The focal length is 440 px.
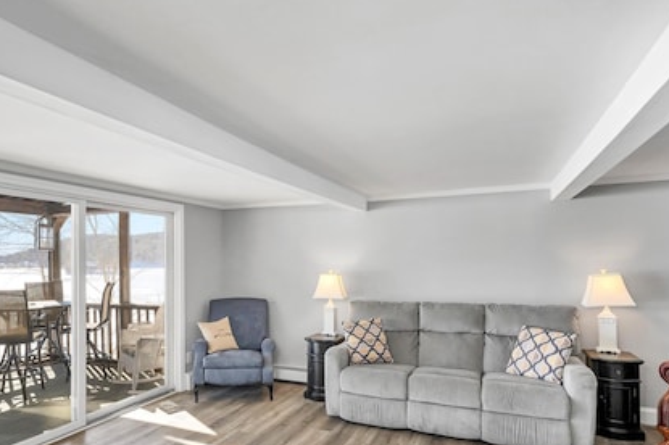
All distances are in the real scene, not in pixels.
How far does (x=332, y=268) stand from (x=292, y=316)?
81cm

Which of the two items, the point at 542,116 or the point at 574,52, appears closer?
the point at 574,52

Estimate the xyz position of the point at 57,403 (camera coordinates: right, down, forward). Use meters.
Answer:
(-2.41, 1.57, 3.50)

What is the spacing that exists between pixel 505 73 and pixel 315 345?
134 inches

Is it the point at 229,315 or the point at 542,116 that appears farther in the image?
the point at 229,315

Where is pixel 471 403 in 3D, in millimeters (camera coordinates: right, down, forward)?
(1109, 1496, 3556)

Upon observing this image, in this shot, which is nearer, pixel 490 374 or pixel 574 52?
pixel 574 52

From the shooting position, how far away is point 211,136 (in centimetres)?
247

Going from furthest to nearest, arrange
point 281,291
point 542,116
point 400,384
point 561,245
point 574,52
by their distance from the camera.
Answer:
1. point 281,291
2. point 561,245
3. point 400,384
4. point 542,116
5. point 574,52

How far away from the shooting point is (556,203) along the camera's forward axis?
14.9 feet

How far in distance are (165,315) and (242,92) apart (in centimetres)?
352

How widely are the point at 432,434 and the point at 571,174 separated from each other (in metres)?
2.35

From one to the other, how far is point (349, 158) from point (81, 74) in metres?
2.04

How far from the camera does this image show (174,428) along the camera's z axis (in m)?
3.66

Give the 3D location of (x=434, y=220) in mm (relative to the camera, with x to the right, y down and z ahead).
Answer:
(1084, -5, 4946)

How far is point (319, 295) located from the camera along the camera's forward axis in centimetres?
484

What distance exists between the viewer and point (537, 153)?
3364 mm

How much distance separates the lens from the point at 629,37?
1699mm

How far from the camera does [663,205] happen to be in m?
4.23

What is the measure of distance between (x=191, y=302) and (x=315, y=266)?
155 cm

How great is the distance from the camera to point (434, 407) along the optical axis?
365cm

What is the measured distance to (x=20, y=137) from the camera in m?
2.56

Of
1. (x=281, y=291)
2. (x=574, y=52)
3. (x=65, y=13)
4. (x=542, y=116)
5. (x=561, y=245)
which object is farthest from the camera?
(x=281, y=291)
